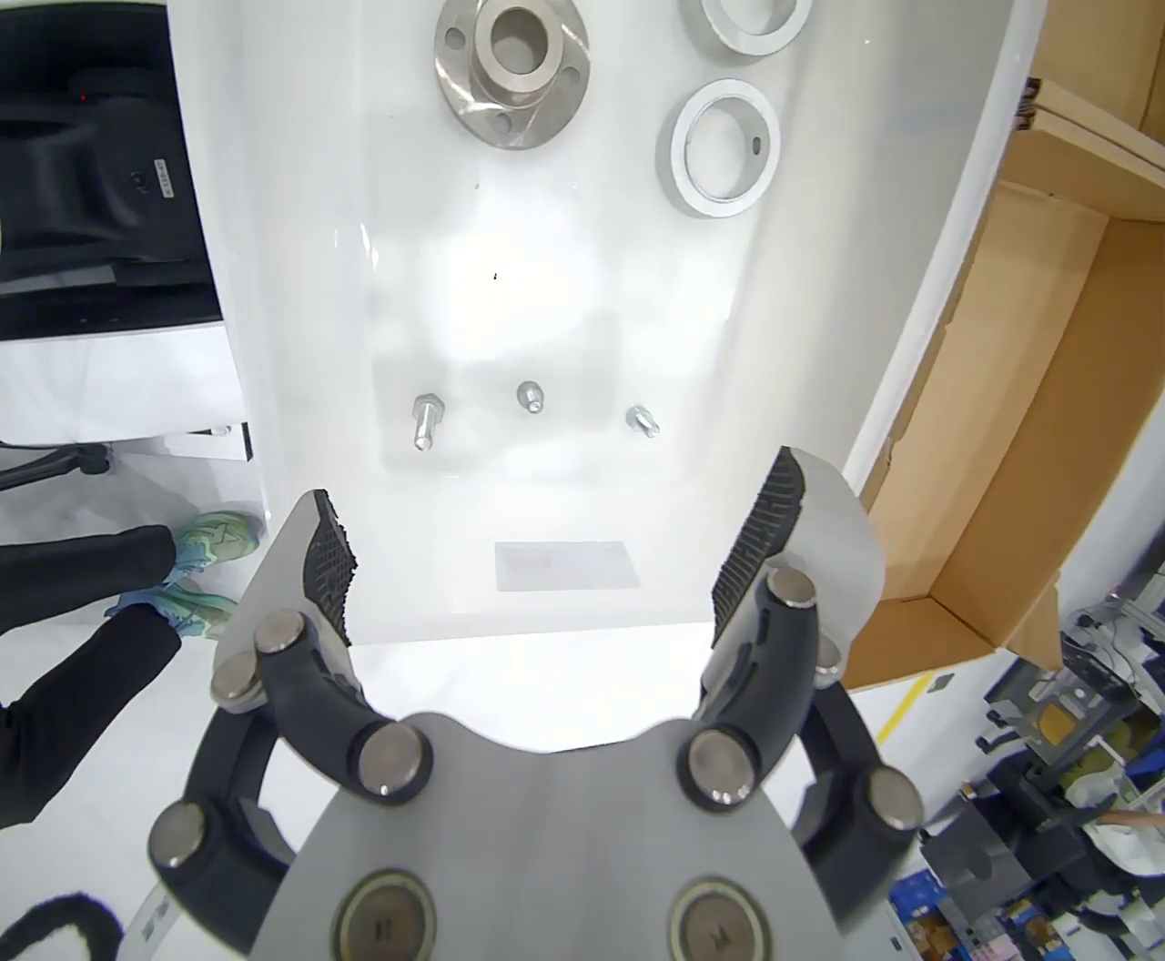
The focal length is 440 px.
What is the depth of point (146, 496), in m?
0.85
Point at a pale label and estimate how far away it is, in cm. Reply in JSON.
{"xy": [561, 564], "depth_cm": 18.8}
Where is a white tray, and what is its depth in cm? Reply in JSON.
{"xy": [546, 271], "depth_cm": 19.2}
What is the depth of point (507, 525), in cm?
25.4
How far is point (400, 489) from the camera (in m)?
0.23
